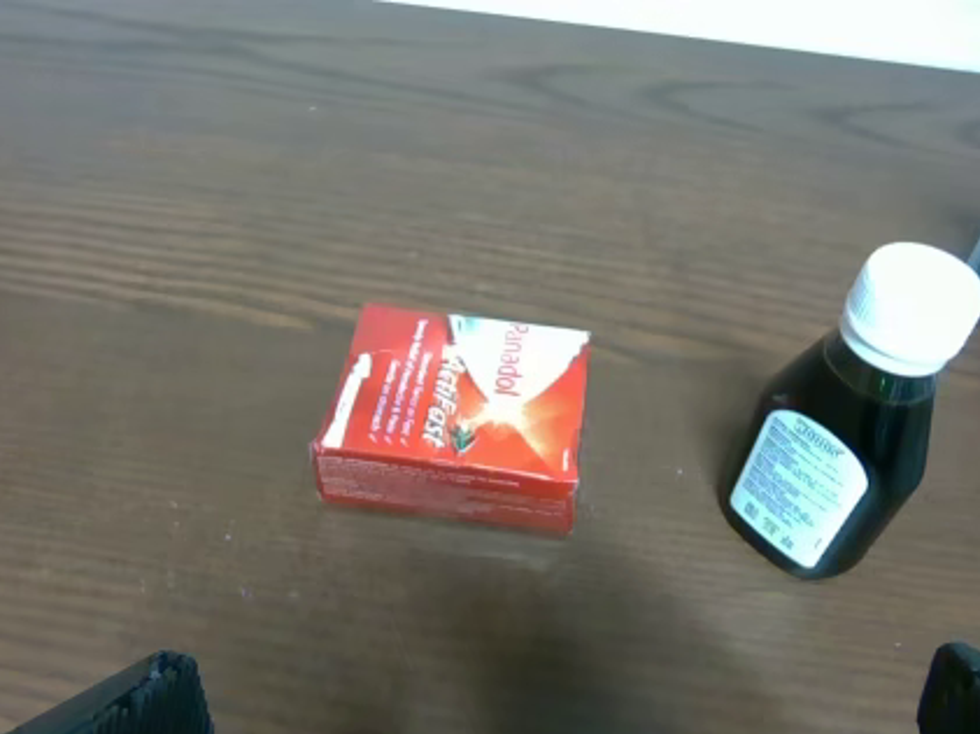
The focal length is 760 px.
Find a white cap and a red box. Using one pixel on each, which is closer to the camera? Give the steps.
White cap: pixel (915, 304), depth ≈ 18.3 cm
Red box: pixel (450, 439), depth ≈ 24.3 cm
Depths: 18.3 < 24.3
Answer: white cap
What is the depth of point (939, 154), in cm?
46.3
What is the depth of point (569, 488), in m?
0.240
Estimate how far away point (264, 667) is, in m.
0.220
